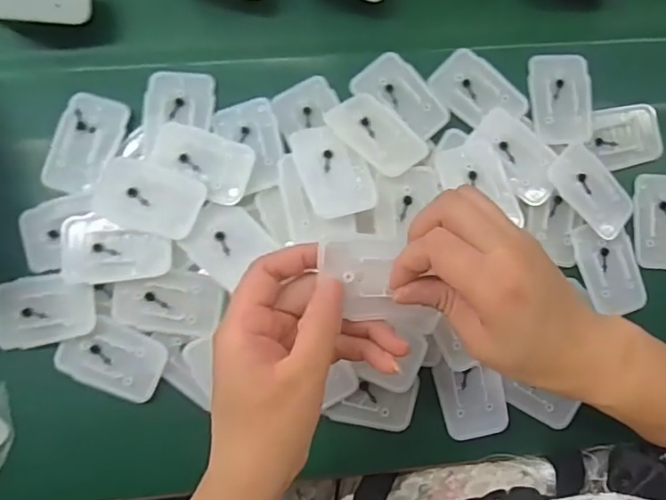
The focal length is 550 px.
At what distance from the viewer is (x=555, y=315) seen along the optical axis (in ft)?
0.823

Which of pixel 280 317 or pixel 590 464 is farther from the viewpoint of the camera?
pixel 590 464

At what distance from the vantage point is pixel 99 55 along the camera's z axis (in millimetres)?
442

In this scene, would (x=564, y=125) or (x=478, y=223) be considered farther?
(x=564, y=125)

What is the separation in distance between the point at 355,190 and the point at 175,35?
19.7cm

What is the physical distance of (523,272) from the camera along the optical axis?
25.1 centimetres

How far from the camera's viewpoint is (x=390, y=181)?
1.210 ft

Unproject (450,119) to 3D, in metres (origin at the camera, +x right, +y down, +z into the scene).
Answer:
(0.087, -0.094, 0.388)

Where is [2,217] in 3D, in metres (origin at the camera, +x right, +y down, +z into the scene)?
(-0.209, -0.022, 0.423)

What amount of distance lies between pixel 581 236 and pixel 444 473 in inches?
7.59

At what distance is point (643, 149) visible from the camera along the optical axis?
366 millimetres

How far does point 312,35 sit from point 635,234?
29.4 cm

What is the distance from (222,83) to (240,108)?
23 millimetres

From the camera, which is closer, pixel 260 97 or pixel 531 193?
pixel 531 193

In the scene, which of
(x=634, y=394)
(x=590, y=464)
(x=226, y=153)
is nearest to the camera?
(x=634, y=394)

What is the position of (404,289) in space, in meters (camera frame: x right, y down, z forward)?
(0.038, 0.020, 0.281)

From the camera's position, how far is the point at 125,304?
16.01 inches

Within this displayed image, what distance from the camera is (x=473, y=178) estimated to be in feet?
1.202

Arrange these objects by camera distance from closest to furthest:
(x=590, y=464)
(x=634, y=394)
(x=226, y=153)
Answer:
(x=634, y=394)
(x=590, y=464)
(x=226, y=153)

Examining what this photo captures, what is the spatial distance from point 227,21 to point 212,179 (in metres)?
0.140

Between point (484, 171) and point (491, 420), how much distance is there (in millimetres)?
172

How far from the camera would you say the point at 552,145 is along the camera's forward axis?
0.370 m

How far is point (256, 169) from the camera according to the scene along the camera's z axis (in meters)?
0.393
